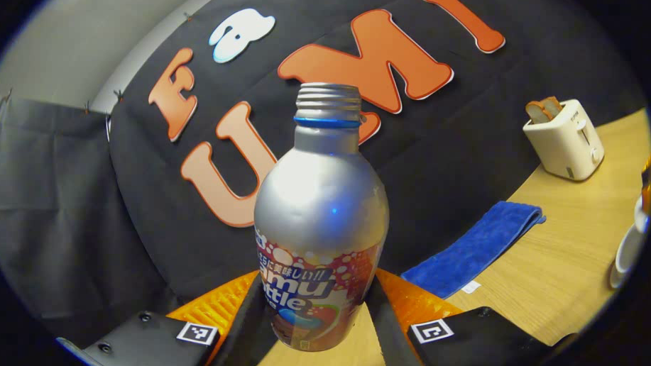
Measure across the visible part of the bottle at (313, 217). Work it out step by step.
Real size ≈ 5.8 cm
Edges: (254, 217), (388, 217)
Size in pixels = 388 − 254 = 134 px
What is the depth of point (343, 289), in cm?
9.2
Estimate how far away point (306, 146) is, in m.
0.09
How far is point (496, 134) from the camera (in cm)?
41.6
